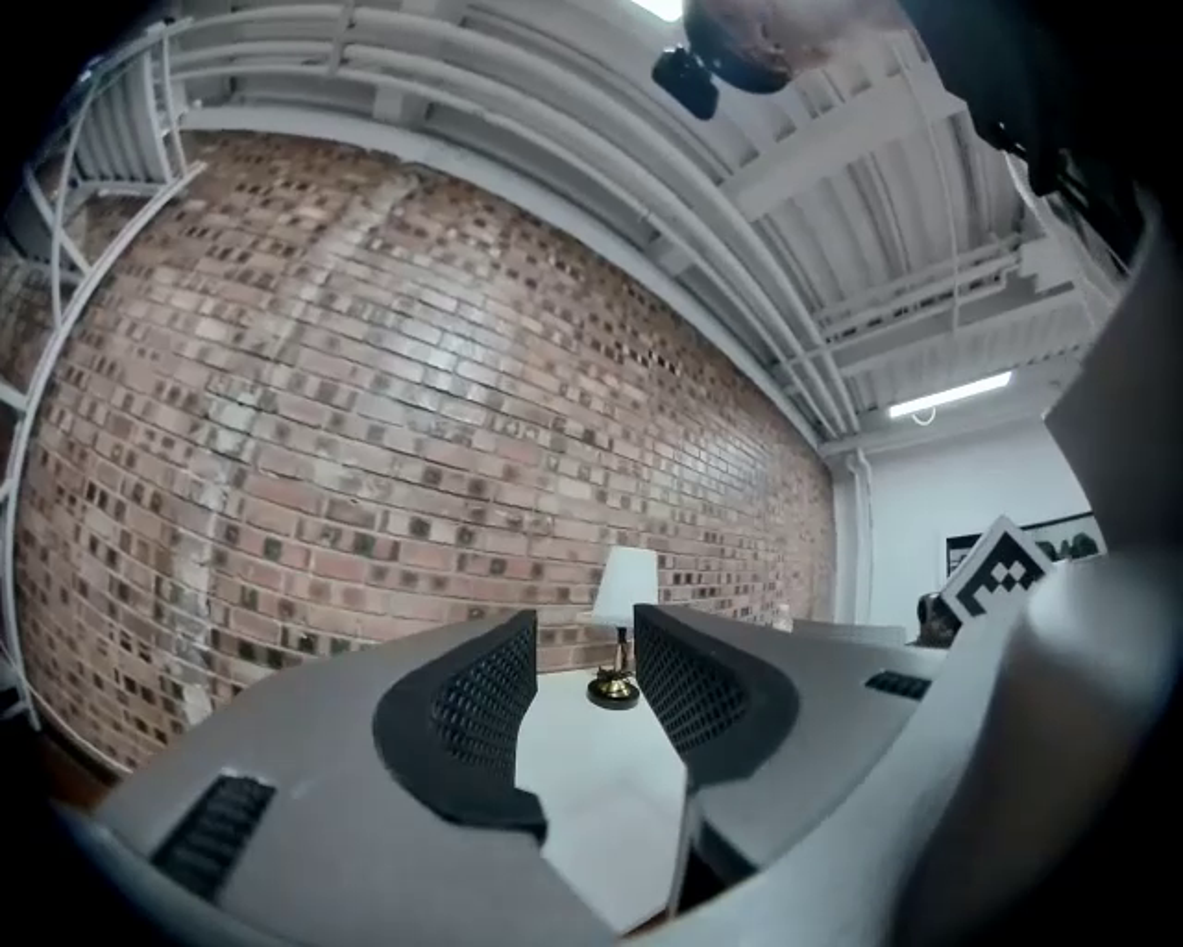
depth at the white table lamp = 60.8 centimetres
